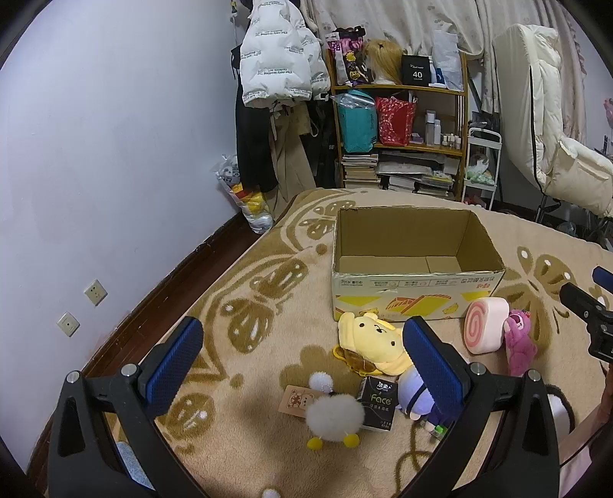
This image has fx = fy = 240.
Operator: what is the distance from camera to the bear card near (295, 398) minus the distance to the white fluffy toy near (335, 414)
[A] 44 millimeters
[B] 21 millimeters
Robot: [A]
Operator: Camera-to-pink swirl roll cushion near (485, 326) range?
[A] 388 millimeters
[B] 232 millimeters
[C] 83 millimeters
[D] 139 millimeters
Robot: [B]
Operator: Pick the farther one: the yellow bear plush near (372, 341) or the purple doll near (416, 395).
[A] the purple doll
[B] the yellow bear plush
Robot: [B]
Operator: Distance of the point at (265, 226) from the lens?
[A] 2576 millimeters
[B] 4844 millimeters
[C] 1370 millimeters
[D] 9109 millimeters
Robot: [C]
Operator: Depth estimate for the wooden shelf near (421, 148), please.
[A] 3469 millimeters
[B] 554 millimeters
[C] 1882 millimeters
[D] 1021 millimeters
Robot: [D]
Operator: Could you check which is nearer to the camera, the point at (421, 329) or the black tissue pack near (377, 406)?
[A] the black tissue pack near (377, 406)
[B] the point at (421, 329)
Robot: [B]
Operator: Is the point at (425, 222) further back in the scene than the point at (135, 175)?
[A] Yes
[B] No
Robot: [B]
